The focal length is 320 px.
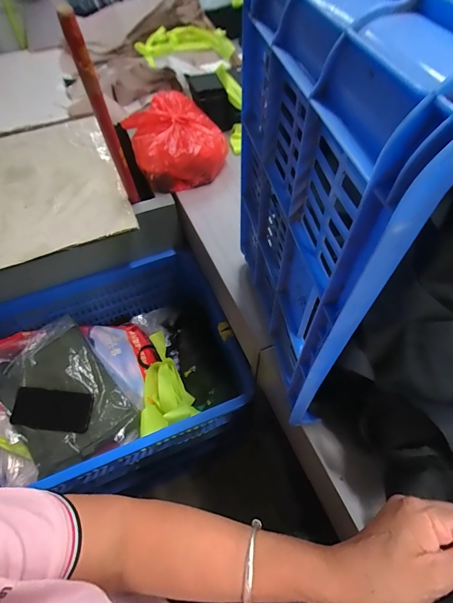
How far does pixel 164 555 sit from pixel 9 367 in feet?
1.979

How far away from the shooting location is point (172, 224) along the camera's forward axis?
2.574 feet

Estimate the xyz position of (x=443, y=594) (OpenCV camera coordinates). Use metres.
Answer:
(0.152, 0.205, 0.224)

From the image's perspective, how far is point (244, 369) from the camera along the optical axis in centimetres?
62.9

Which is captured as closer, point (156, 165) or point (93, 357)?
point (156, 165)

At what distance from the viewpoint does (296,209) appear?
0.275 metres

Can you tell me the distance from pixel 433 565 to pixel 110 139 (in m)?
0.653

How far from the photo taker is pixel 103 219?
646 mm

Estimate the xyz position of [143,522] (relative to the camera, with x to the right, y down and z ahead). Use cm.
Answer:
(-7.9, 21.0, 30.5)

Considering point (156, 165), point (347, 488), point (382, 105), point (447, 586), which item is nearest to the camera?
point (382, 105)

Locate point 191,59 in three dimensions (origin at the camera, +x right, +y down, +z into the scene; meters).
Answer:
(-0.101, -0.709, 0.941)

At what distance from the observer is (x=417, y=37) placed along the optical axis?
17.1 cm

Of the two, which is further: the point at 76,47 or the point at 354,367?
the point at 76,47

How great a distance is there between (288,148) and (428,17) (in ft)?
0.428

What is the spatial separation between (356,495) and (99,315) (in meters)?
0.699

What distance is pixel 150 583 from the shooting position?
29.9 centimetres

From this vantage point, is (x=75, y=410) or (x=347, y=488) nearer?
(x=347, y=488)

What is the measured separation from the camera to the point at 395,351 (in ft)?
1.069

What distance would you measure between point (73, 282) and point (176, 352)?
12.41 inches

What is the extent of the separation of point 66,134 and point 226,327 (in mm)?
610

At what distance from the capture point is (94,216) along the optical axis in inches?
25.89

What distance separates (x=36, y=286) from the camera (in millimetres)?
685

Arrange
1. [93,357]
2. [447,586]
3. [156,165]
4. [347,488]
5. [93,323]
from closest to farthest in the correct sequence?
1. [447,586]
2. [347,488]
3. [156,165]
4. [93,357]
5. [93,323]
